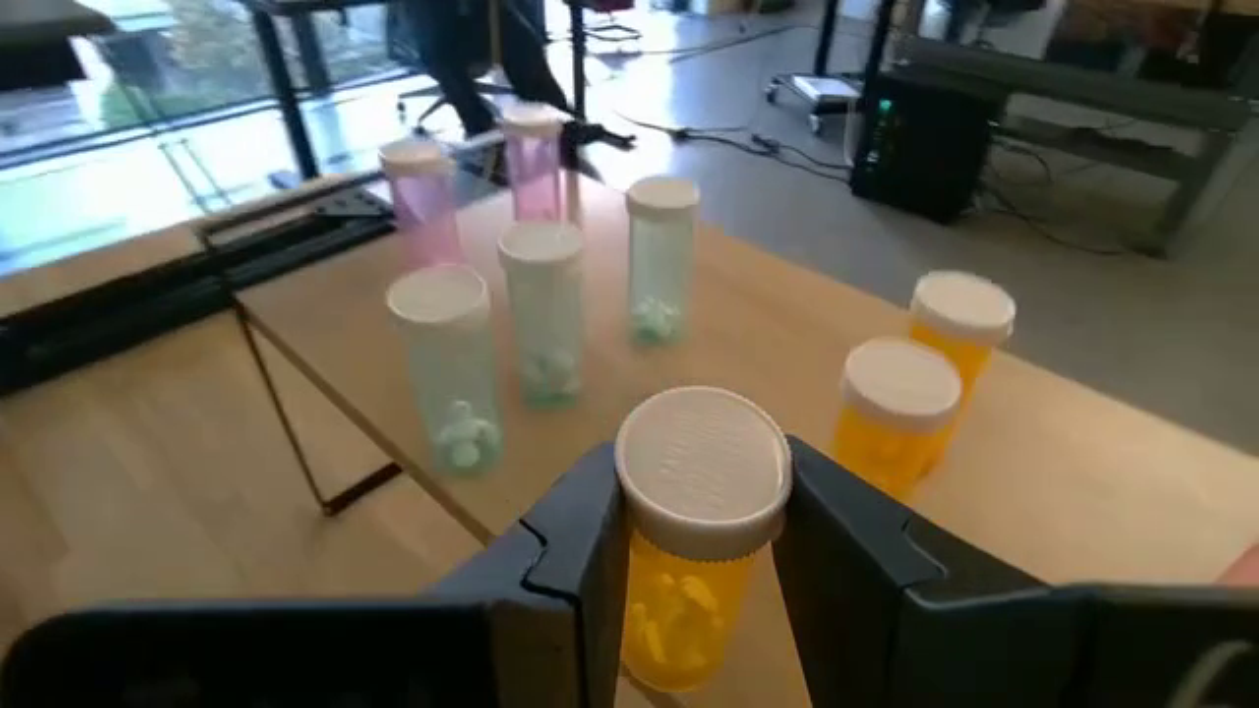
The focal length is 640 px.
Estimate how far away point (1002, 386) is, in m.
0.246
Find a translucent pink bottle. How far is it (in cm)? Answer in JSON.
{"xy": [418, 166], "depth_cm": 26.2}
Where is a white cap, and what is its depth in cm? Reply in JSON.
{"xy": [701, 443], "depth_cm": 9.6}
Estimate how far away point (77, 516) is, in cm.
35.9
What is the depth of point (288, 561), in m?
0.342
